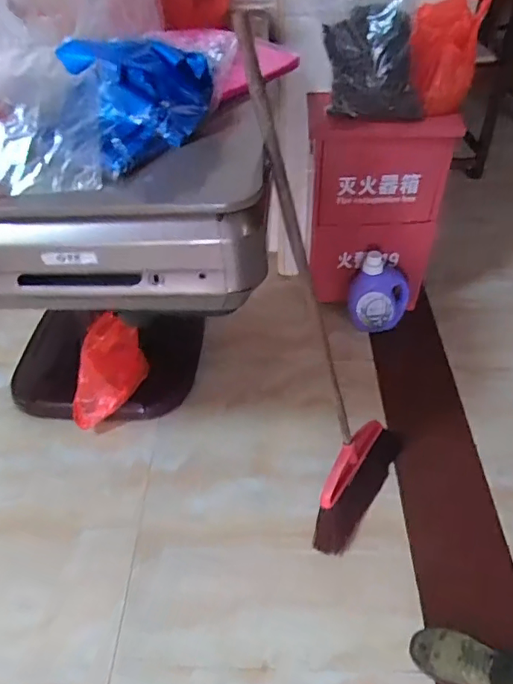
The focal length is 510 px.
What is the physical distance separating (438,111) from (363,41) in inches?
13.95

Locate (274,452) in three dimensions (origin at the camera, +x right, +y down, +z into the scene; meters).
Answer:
(0.046, 0.281, 1.305)

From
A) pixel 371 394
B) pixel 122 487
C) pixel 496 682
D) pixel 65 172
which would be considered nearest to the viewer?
pixel 65 172

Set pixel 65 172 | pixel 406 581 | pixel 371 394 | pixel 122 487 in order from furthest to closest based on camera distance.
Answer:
pixel 371 394 > pixel 122 487 > pixel 406 581 > pixel 65 172

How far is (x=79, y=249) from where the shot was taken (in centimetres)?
71.2

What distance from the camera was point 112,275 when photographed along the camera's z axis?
0.743 metres

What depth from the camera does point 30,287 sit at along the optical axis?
0.764 metres

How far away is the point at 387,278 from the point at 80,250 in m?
1.032

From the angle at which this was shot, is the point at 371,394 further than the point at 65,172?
Yes

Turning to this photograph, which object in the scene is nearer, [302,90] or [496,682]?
[496,682]

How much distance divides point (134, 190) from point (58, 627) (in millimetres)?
890

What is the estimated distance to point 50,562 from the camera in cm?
114.6

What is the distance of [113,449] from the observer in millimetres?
1294

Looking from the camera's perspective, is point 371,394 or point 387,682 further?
point 371,394

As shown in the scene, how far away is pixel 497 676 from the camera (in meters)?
0.915

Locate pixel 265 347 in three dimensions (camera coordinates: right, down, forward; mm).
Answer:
(28, 17, 1557)

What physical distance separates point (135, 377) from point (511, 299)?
1248mm

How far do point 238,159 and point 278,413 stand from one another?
69.7 centimetres

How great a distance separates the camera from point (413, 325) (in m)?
1.602

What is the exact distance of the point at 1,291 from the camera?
77.2cm

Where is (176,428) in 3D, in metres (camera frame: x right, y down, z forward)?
(-0.206, 0.221, 1.319)

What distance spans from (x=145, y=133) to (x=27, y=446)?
89.8 cm

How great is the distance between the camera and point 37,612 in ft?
3.531
